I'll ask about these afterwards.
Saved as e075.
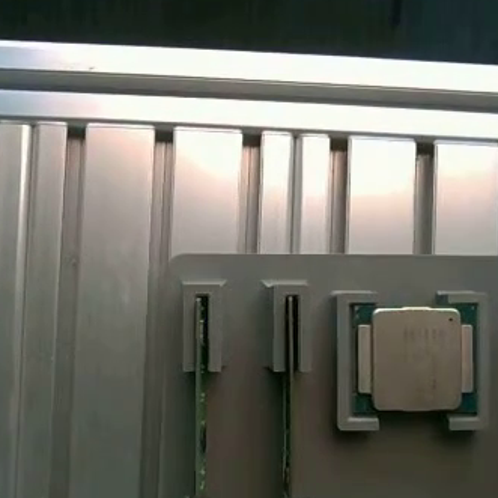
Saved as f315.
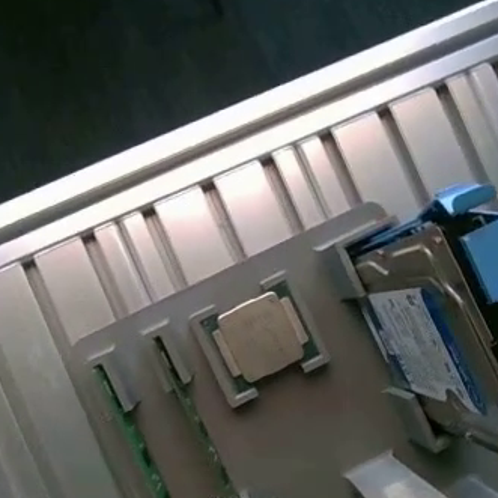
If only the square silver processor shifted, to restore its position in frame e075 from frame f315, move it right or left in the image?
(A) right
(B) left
A

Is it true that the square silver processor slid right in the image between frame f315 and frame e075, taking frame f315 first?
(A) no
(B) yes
B

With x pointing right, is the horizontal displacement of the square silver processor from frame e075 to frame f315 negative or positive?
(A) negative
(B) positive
A

